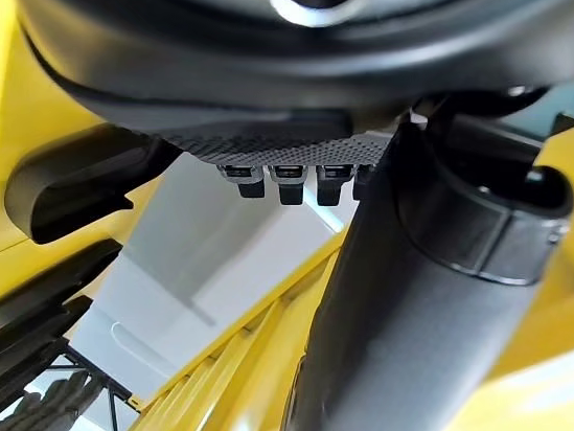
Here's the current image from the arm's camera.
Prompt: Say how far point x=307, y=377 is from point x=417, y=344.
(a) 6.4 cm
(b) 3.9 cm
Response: (b) 3.9 cm

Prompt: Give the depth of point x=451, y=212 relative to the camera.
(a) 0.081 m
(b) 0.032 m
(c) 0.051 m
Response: (c) 0.051 m

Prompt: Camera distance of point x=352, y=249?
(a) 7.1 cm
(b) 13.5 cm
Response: (a) 7.1 cm

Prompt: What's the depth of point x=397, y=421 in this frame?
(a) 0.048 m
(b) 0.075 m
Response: (b) 0.075 m

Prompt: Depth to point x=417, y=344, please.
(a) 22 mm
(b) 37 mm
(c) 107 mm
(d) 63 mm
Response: (d) 63 mm

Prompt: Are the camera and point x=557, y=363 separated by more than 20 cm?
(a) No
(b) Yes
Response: (a) No

